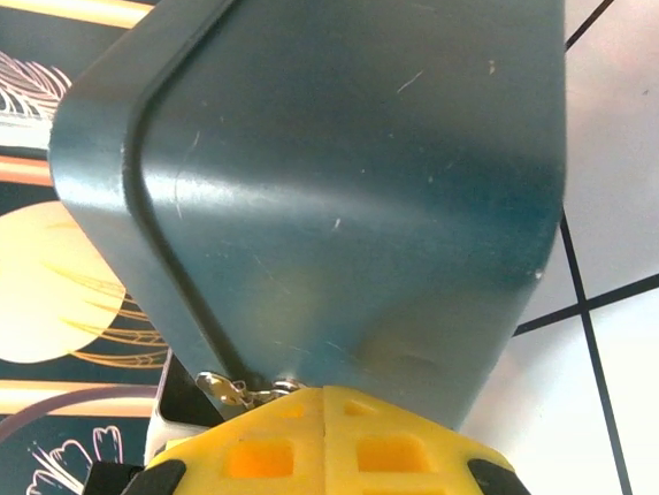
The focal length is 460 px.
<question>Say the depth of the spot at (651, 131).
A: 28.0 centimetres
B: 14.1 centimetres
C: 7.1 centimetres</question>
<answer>B</answer>
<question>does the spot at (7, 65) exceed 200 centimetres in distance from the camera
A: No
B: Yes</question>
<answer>A</answer>
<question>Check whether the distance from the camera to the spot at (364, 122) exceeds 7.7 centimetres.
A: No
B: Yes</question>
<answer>A</answer>
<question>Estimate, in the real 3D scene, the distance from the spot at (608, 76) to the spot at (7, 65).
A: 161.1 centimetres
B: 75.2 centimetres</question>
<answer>B</answer>
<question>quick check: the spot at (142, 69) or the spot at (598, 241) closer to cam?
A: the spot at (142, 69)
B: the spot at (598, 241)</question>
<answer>A</answer>
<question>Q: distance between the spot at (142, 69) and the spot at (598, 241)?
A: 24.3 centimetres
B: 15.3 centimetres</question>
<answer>B</answer>
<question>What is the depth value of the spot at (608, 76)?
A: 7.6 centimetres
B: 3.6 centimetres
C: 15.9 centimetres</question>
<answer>C</answer>
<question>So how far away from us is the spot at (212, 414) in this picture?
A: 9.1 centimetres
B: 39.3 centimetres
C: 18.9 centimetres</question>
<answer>C</answer>
